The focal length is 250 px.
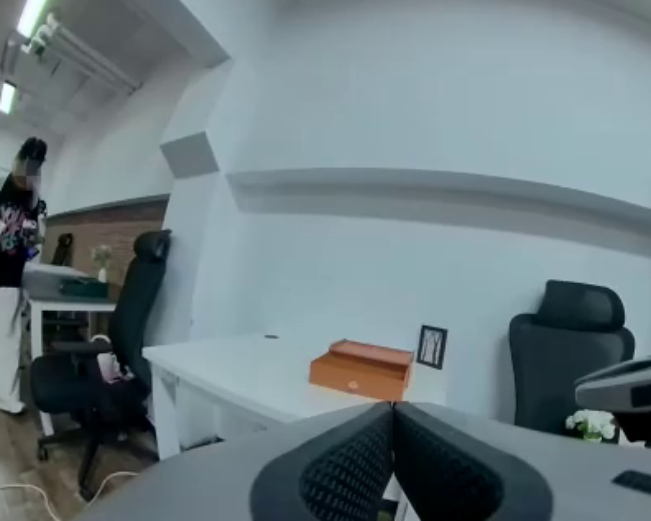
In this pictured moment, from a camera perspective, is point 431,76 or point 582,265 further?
point 431,76

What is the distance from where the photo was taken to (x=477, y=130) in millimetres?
839

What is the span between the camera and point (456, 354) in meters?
0.88

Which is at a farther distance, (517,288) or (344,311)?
(344,311)

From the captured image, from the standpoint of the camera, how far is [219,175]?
1.34 m

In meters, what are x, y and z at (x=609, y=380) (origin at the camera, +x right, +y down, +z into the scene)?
(0.238, 0.102, 0.110)

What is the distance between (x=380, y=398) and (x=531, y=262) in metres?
0.85

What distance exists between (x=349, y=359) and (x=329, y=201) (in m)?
0.80

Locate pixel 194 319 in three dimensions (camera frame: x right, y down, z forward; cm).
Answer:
(-67.9, 28.8, 124.4)

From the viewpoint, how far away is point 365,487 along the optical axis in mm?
72

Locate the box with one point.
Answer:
(364, 368)

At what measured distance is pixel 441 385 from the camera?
666 mm

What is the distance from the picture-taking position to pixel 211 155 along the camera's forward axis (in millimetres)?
1305

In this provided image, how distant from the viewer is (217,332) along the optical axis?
4.482ft

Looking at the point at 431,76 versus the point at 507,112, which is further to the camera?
the point at 431,76

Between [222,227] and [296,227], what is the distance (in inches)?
16.84

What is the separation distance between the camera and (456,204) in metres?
0.99

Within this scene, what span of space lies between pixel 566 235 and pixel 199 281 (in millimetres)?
1762
